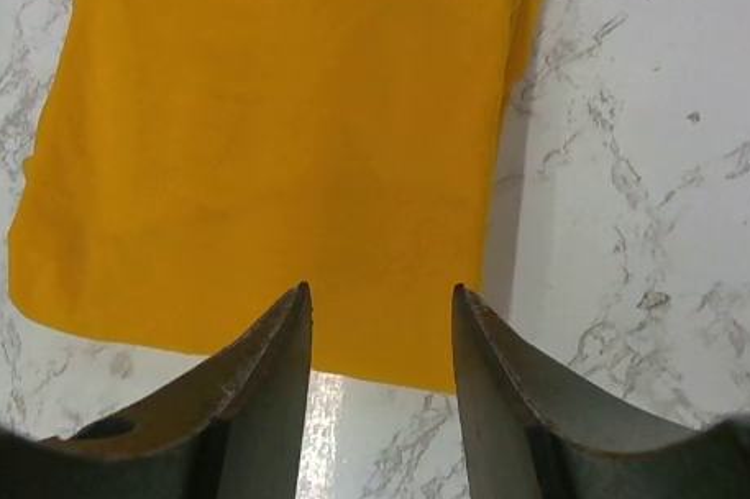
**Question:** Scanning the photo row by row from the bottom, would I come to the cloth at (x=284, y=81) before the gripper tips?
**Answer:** No

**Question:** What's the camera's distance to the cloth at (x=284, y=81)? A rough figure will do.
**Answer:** 0.29 m

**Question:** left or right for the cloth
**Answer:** Left

